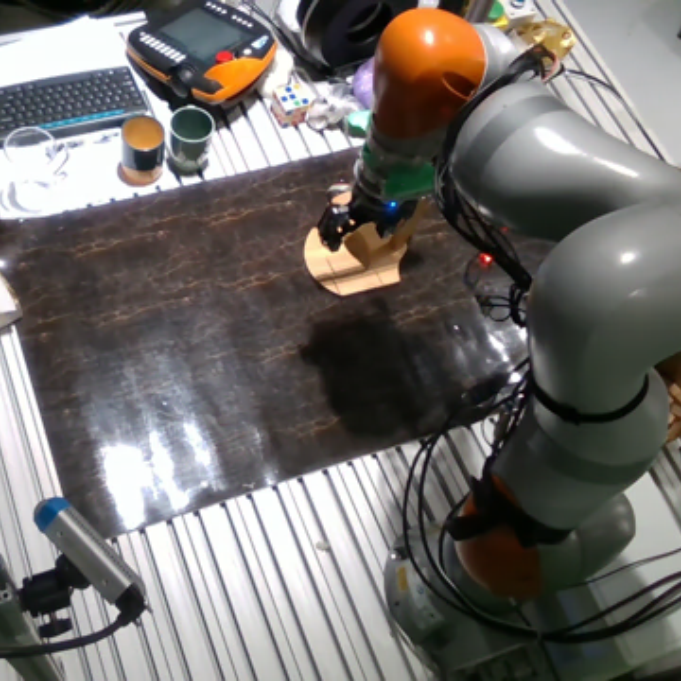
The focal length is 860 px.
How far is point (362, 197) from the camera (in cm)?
120.3
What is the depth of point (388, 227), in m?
1.322
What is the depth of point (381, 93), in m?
1.017
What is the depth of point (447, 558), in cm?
100.6
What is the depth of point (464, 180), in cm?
89.0
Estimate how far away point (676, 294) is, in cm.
69.1
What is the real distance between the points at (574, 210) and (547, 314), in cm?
14.6
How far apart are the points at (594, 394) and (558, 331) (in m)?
0.077
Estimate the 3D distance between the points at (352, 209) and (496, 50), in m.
0.311
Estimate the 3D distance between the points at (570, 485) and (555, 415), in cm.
8.7
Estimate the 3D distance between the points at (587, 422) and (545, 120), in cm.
29.3
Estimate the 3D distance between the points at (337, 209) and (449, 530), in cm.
48.2
